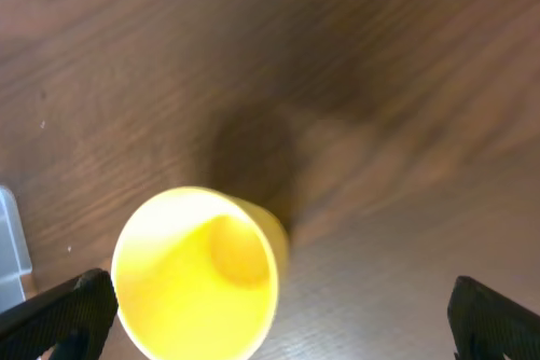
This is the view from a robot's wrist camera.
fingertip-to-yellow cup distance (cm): 13.4
